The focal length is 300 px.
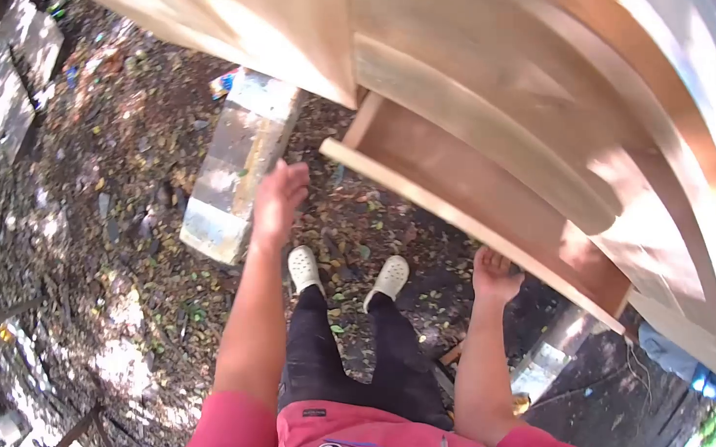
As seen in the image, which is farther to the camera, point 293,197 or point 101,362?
point 101,362

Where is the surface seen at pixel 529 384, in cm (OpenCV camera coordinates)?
(66.9, 60.2, 88.2)

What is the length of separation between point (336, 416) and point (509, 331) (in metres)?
1.109

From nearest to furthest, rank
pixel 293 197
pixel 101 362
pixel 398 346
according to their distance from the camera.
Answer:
pixel 293 197, pixel 398 346, pixel 101 362

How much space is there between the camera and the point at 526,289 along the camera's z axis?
4.152ft

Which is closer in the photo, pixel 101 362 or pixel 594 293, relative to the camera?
pixel 594 293

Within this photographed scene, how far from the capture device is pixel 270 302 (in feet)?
1.361

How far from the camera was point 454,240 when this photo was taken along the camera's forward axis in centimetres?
123.5

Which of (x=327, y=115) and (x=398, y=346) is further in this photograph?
(x=327, y=115)

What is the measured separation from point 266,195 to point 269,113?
1.340 feet

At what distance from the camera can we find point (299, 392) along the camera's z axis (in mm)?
552

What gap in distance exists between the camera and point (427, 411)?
512 millimetres

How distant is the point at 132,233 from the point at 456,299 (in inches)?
61.50

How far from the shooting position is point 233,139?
769 millimetres

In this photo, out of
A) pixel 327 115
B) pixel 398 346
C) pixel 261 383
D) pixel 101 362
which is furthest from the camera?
pixel 101 362

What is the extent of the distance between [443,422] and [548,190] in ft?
1.610

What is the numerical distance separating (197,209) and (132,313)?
0.978 m

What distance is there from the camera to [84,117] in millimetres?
1020

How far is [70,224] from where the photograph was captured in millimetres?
1108

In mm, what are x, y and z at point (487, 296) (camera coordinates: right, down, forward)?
(246, 134, 515)

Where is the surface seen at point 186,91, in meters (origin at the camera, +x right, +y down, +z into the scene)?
(-0.746, -0.595, 1.075)

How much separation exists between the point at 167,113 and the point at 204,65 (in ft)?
0.901

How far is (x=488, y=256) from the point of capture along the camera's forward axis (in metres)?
0.612
